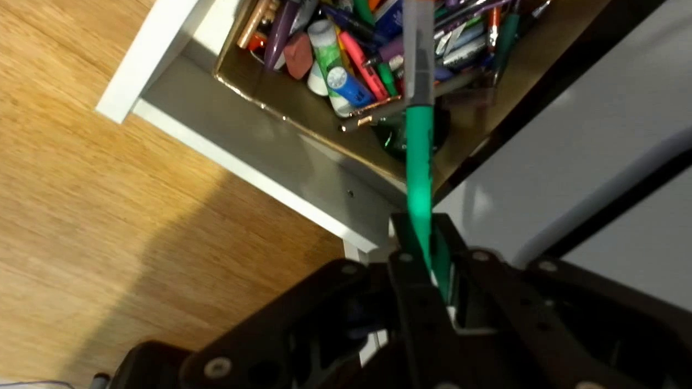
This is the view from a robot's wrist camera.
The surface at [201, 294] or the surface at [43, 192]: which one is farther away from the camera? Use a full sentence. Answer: Out of the surface at [201, 294] and the surface at [43, 192], the one further from the camera is the surface at [201, 294].
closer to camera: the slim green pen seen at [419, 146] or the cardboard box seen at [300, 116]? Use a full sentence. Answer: Out of the slim green pen seen at [419, 146] and the cardboard box seen at [300, 116], closest to the camera is the slim green pen.
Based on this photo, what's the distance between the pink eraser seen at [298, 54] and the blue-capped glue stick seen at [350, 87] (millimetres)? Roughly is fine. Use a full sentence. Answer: The segment joining the pink eraser seen at [298, 54] and the blue-capped glue stick seen at [350, 87] has a length of 48mm.
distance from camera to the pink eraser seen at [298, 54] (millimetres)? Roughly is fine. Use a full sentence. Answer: From the viewpoint of this photo, the pink eraser seen at [298, 54] is 308mm away.
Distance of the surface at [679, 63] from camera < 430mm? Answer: Yes
